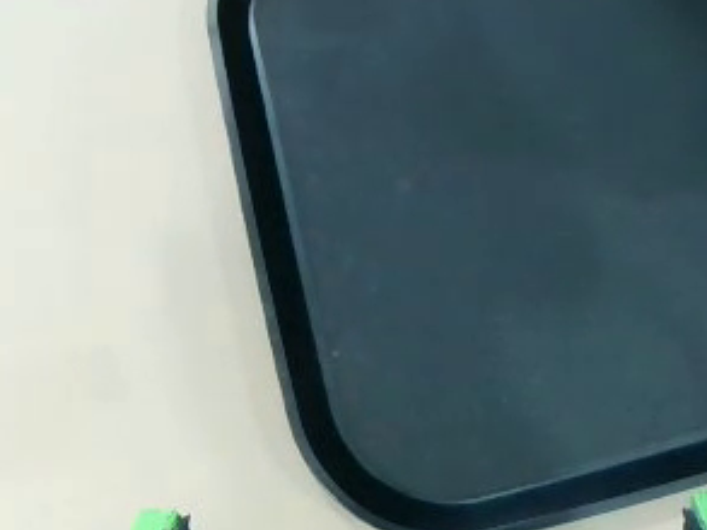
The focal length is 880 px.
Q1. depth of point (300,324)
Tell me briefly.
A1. Depth: 12.5 inches.

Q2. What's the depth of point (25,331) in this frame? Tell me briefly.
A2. Roughly 13.3 inches from the viewpoint.

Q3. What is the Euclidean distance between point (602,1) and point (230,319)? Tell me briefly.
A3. They're about 7.6 inches apart.

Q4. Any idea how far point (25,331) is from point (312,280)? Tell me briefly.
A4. Roughly 4.8 inches in a straight line.

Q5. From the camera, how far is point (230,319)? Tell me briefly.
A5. 13.0 inches, roughly.

